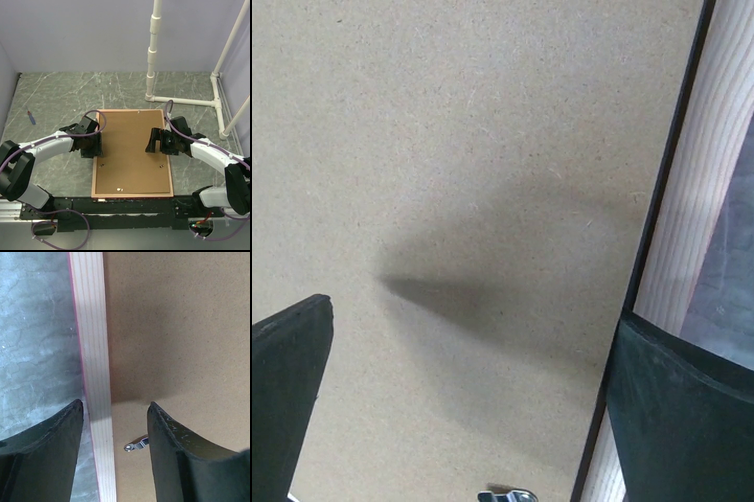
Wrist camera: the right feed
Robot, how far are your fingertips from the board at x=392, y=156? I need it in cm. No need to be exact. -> 6 centimetres, roughly.
